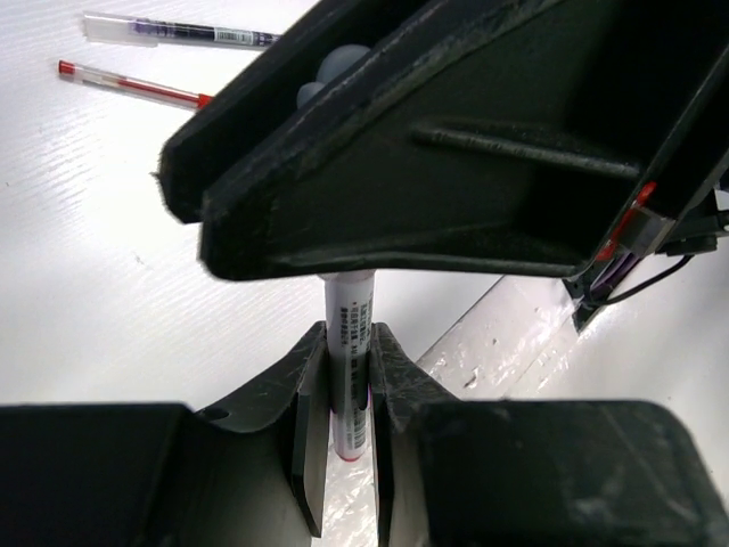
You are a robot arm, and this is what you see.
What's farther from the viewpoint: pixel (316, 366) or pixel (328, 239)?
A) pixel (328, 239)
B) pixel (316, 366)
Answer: B
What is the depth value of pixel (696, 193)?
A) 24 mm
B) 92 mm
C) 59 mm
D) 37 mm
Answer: B
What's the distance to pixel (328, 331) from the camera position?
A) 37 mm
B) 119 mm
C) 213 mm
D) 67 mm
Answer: B
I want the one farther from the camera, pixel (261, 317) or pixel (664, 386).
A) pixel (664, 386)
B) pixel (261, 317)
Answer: A
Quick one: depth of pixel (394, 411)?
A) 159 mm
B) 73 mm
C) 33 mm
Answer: B
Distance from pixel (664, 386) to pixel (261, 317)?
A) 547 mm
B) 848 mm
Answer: A
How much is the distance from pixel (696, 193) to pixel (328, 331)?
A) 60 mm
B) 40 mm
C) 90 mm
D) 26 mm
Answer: C
